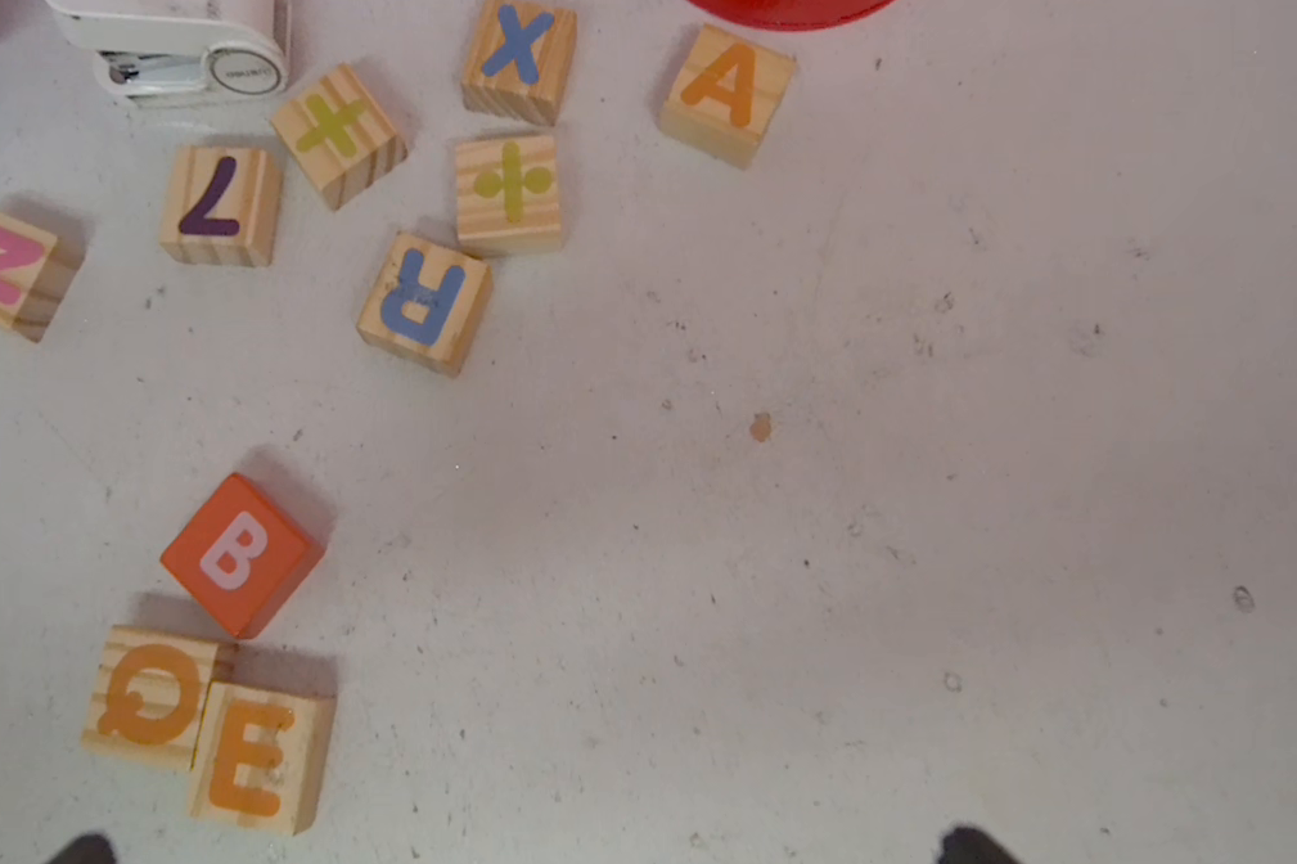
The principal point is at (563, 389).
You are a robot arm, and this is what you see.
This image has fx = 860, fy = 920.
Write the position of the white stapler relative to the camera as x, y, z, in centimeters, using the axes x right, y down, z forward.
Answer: (-10.4, -10.0, 25.3)
